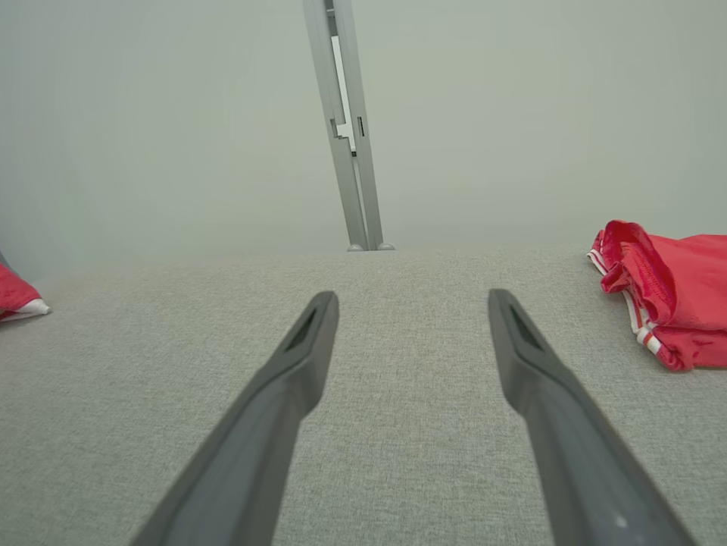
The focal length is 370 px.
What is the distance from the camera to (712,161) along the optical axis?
0.606 meters

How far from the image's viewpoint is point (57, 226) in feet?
3.211

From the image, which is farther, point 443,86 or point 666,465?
point 443,86

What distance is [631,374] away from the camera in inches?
9.43

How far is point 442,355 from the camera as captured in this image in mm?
285

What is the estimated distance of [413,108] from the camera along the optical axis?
0.680 meters

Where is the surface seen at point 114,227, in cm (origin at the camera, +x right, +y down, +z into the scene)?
(-59.7, -10.9, 94.8)

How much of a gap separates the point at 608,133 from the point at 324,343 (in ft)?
2.439

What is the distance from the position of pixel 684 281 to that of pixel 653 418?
0.106m

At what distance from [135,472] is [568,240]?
77.2 cm

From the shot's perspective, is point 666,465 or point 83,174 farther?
point 83,174

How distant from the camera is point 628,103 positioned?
0.597 metres

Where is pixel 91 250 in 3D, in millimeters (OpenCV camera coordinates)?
(-686, -57, 996)

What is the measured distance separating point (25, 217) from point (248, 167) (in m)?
0.637

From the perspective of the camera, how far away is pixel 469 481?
7.87 inches

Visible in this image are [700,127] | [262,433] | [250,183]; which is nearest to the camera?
[262,433]

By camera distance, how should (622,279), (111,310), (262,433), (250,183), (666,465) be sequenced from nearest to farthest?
(262,433)
(666,465)
(622,279)
(111,310)
(250,183)

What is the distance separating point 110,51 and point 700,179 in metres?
1.145

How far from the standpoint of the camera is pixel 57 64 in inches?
30.65

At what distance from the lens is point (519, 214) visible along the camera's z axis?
2.397 ft

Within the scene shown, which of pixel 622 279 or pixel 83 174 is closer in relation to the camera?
pixel 622 279

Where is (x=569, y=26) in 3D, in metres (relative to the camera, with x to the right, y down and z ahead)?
(0.334, -0.400, 0.566)

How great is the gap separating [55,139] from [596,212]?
1161mm
